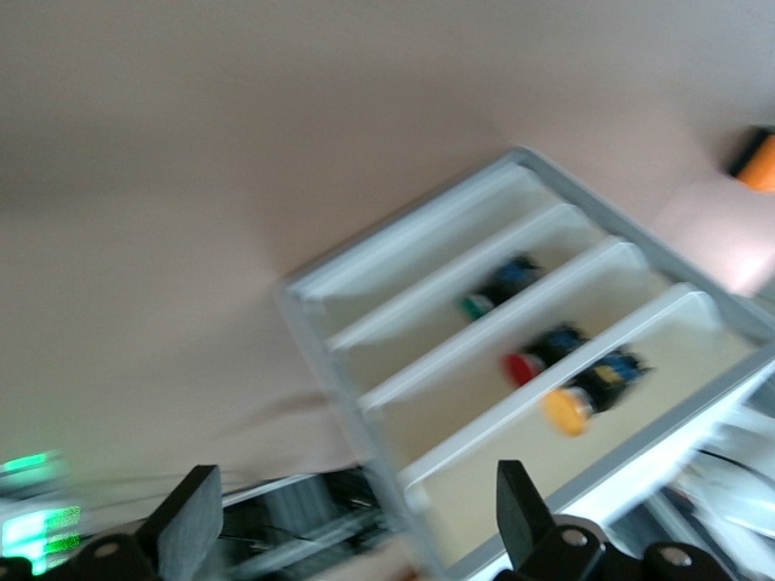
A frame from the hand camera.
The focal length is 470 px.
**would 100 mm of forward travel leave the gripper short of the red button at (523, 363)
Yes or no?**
Yes

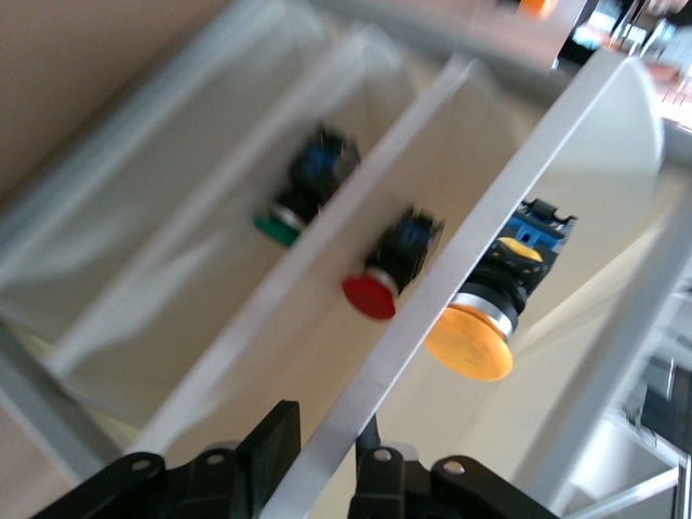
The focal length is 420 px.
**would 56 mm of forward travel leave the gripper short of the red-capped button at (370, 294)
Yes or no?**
Yes

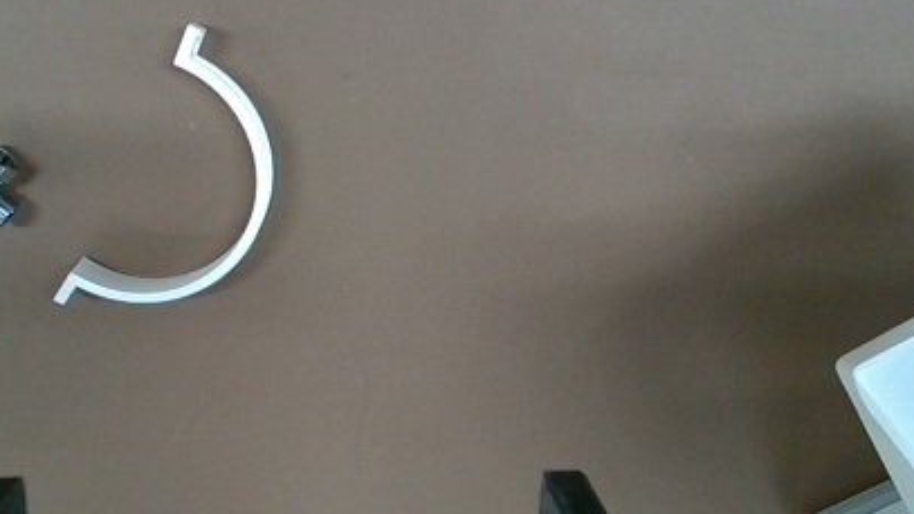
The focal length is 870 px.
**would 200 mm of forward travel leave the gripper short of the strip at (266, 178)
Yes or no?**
Yes

